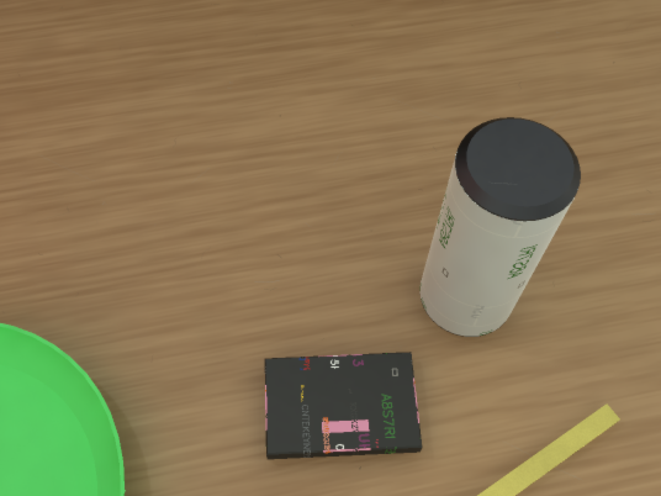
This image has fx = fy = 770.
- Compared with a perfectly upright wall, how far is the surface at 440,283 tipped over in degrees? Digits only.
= 0
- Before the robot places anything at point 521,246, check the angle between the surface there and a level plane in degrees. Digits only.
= 90
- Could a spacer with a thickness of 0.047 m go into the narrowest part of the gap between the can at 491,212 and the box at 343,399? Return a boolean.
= false
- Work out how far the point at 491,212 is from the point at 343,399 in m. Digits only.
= 0.138
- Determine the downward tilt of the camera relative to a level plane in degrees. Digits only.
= 61
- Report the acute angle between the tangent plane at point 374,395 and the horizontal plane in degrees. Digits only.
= 0
